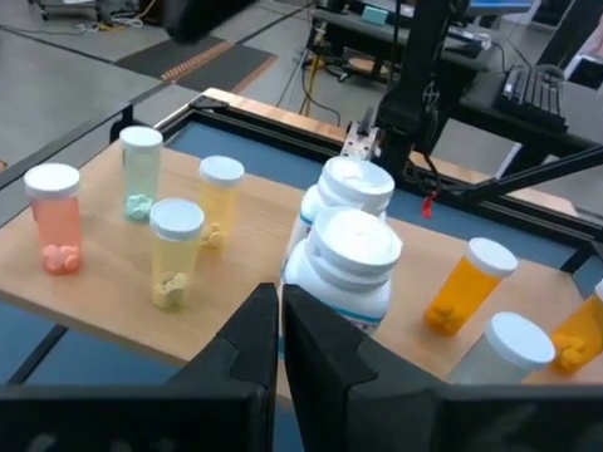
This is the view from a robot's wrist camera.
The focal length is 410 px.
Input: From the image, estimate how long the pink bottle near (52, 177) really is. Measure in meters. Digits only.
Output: 0.063
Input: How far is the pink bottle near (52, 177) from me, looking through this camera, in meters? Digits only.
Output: 0.205
